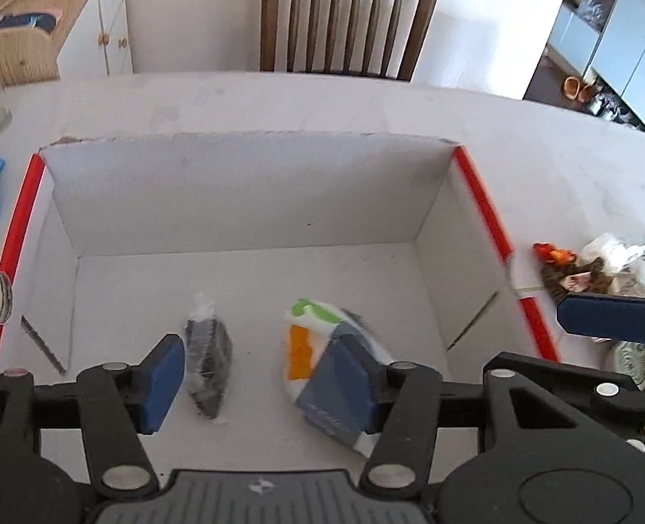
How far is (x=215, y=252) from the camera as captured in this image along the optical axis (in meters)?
0.34

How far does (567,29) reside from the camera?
235.2cm

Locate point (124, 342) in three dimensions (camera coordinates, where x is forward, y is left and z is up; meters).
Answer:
(0.282, 0.132, -0.056)

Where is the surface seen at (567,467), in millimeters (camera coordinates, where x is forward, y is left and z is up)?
(60, -41, -33)

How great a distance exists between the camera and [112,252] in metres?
0.31

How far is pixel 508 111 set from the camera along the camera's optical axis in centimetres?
54.5

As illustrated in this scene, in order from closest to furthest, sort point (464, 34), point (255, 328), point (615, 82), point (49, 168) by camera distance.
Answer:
point (49, 168) → point (255, 328) → point (464, 34) → point (615, 82)

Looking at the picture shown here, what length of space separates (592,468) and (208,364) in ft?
0.74

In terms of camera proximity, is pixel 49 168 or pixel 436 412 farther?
pixel 49 168

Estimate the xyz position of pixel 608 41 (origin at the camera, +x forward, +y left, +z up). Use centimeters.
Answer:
(205.3, -175.5, 124.0)

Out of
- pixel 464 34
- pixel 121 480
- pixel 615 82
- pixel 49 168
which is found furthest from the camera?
pixel 615 82

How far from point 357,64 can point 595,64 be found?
2043 millimetres

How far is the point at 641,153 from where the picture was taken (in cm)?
58.1

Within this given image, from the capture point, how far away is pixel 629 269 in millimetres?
395

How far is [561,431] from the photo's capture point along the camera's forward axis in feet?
0.23

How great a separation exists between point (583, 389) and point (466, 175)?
19.3cm

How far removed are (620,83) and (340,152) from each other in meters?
2.67

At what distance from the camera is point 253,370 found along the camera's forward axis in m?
0.29

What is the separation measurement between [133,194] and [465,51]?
1.28 metres

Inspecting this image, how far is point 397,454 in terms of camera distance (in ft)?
0.23

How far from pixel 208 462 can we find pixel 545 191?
16.96 inches

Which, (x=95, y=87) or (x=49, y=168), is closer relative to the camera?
(x=49, y=168)

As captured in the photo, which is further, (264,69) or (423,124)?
(264,69)
